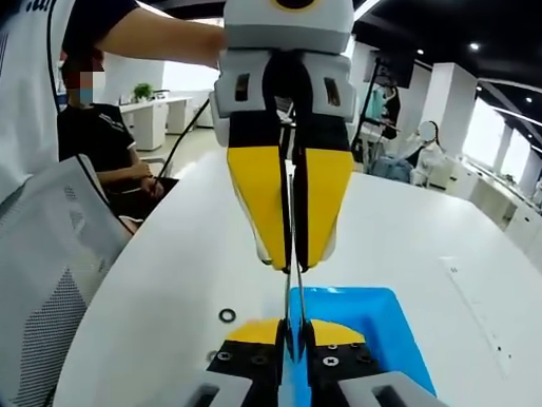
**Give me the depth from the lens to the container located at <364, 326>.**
The camera sees the container located at <364, 326> at a depth of 22.0 cm.

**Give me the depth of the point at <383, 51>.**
The camera sees the point at <383, 51> at a depth of 137.8 cm.

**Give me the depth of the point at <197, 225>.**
The camera sees the point at <197, 225> at a depth of 37.0 cm.

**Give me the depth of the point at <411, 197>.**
The camera sees the point at <411, 197> at a depth of 62.5 cm.

